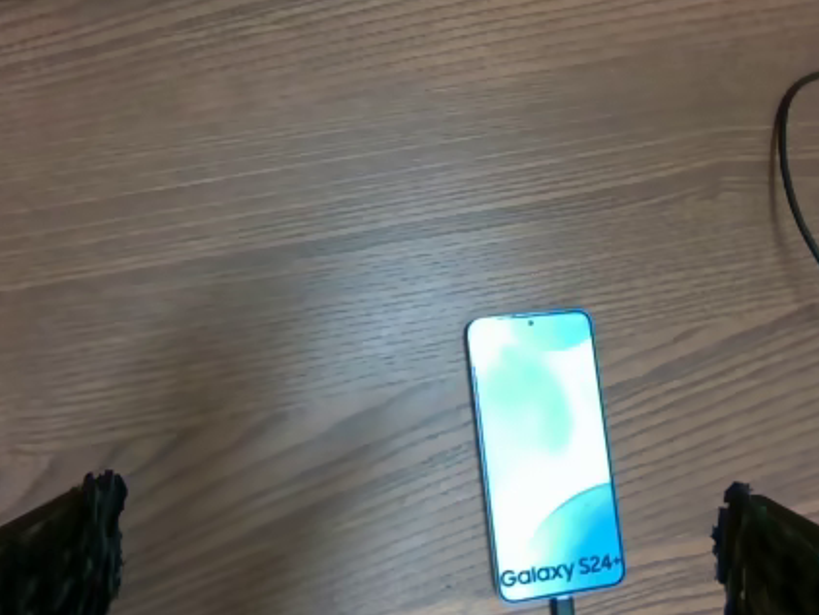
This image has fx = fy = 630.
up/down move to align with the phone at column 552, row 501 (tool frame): Down: 18.6cm
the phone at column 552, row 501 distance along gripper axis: 19.7cm
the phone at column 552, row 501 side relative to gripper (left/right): Right
